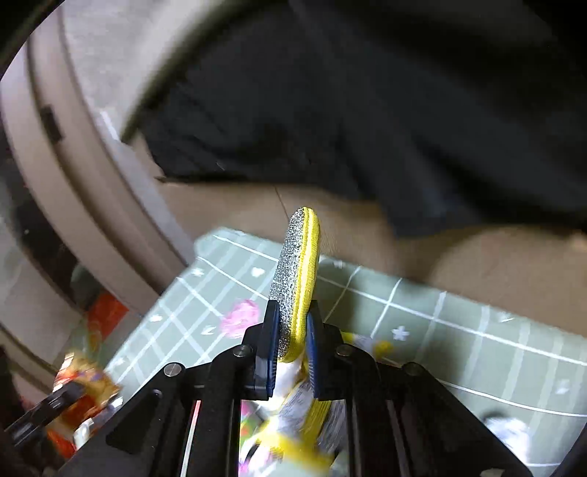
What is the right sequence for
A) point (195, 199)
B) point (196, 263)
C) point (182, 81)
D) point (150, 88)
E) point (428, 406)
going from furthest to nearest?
1. point (195, 199)
2. point (196, 263)
3. point (150, 88)
4. point (182, 81)
5. point (428, 406)

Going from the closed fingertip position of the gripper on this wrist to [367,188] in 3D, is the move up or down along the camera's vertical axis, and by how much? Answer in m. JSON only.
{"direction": "up", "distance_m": 0.080}

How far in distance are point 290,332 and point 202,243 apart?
422mm

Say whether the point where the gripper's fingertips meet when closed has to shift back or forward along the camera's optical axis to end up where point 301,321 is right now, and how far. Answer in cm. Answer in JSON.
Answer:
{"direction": "back", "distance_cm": 3.2}

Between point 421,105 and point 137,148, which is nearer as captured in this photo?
point 421,105

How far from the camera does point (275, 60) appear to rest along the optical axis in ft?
0.36

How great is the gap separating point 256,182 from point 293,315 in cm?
19.8

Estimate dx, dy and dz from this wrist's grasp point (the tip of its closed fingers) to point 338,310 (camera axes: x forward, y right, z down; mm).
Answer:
(80, 43, 23)

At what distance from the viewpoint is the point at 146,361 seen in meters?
0.23

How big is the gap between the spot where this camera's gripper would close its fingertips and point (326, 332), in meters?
0.05

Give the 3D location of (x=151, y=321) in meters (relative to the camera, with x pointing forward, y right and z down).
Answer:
(0.279, -0.212, 0.110)

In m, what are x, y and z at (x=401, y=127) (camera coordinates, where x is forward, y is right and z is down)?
(0.099, 0.059, -0.066)

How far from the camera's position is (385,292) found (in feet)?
0.66

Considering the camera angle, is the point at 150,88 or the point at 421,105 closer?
the point at 421,105

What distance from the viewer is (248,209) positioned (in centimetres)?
31.5

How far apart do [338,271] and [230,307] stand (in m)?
0.14

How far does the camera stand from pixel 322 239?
255 mm

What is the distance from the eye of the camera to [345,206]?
0.659ft

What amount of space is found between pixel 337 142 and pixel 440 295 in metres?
0.16

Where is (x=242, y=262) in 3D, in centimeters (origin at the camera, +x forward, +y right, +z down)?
(30.9, -7.0, 1.9)

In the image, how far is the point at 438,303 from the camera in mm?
170

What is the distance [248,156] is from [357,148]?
0.418ft

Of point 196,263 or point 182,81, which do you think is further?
point 196,263

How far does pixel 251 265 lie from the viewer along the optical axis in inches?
11.73

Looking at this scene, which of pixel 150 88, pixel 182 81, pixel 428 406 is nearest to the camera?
pixel 428 406

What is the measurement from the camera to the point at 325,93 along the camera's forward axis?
0.11m

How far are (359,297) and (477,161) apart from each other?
6.32 inches
